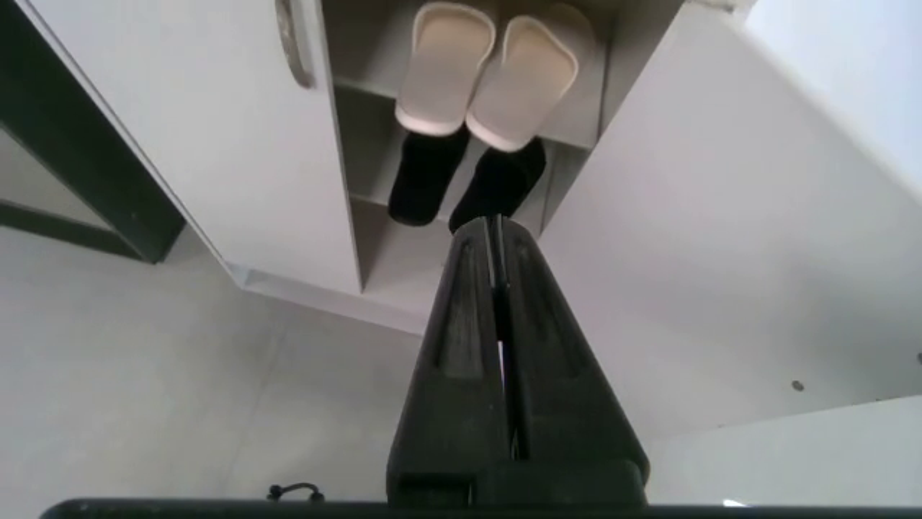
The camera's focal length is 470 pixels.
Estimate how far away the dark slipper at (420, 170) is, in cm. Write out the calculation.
Actual span ≈ 8.3 cm
Endpoints: (400, 164), (449, 180)
Span in pixels = √((449 − 400)² + (180 − 164)²) = 52 px
Depth = focal length × actual span / span in pixels = 470 × 8.3 / 52 = 75.0 cm
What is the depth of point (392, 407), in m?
1.025
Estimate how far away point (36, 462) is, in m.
0.917
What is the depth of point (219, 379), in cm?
100.9
